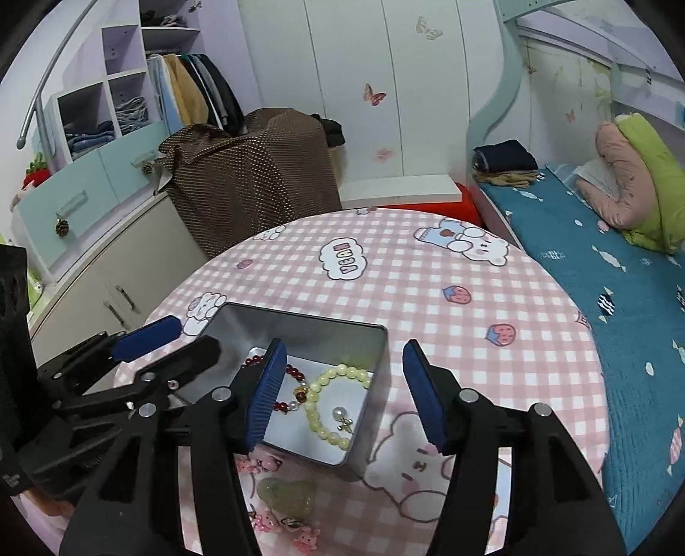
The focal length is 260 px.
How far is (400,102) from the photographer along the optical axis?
1.138 m

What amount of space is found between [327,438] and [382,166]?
4.793 feet

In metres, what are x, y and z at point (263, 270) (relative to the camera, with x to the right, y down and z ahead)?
(-0.111, -0.011, 0.362)

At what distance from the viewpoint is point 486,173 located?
3.510 ft

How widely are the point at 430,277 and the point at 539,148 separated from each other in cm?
152.8

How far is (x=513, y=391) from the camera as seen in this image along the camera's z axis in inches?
6.53

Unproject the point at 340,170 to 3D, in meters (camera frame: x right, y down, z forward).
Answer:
(-0.009, -0.630, 1.447)

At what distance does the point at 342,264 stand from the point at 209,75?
4.344 ft

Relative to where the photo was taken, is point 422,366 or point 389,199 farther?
point 389,199

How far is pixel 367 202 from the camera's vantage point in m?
1.271

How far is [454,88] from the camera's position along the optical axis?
1.022 m

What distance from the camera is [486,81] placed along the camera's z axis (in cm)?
94.3

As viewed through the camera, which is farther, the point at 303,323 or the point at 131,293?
the point at 131,293

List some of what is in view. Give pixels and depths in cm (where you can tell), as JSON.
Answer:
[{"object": "open metal tin", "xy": [308, 329], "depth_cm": 19.5}, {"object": "pale yellow bead bracelet", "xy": [329, 406]}, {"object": "dark red bead bracelet", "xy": [291, 372]}, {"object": "pale green pendant", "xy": [287, 496], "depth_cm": 13.3}]

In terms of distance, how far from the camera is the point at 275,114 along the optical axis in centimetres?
101.7

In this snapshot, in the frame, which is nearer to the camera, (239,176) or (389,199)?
(239,176)

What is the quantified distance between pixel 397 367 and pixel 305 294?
0.142 metres

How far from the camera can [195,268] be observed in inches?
38.45
